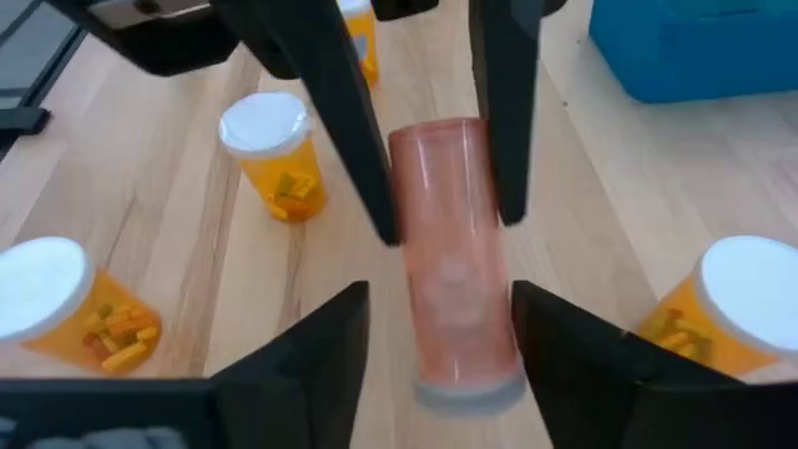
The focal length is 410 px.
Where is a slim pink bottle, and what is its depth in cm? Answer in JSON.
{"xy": [469, 382], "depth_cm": 8.6}
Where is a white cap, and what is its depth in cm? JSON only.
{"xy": [45, 266], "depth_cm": 16.3}
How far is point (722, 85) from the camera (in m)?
0.278
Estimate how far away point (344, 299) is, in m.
0.091
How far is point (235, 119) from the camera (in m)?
0.208
